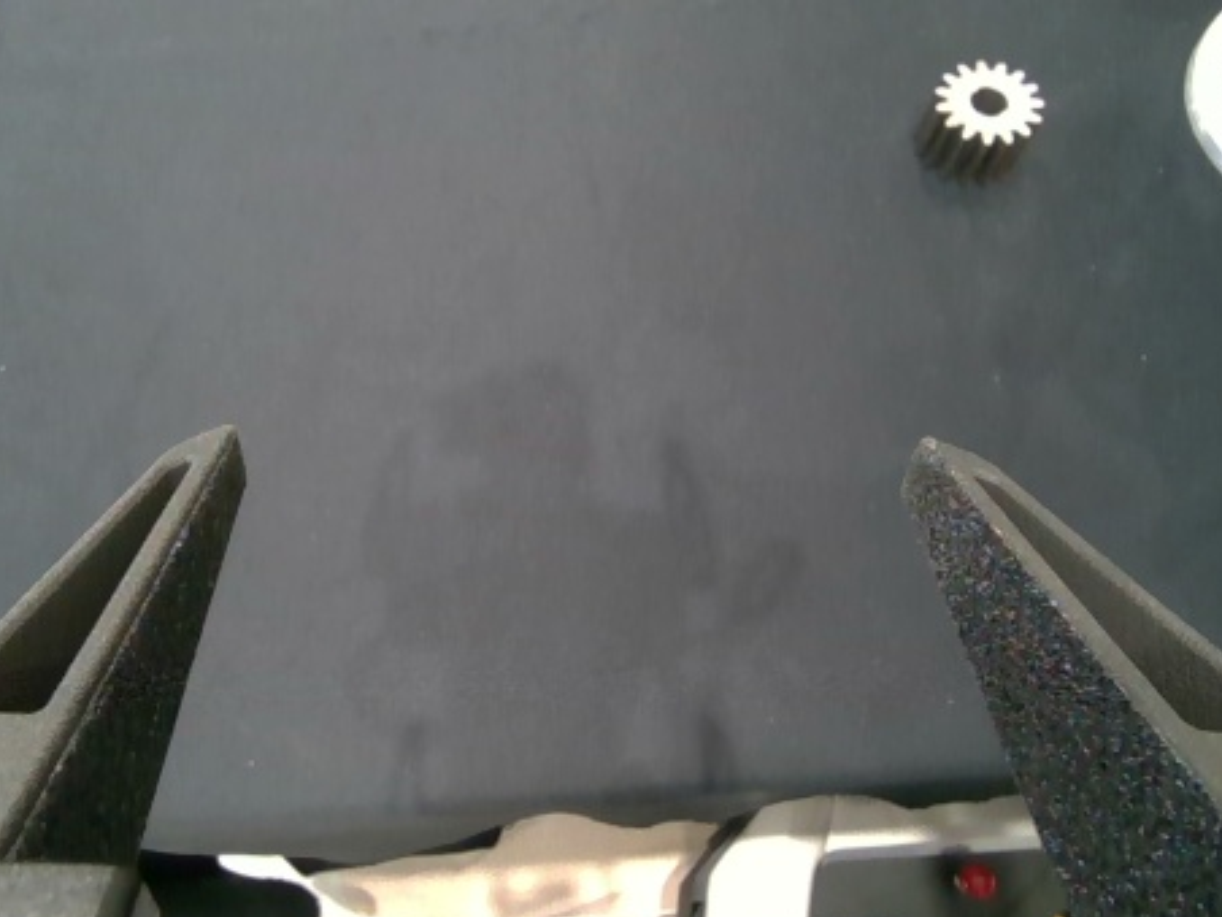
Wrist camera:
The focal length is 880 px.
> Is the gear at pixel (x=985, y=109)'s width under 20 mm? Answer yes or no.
no
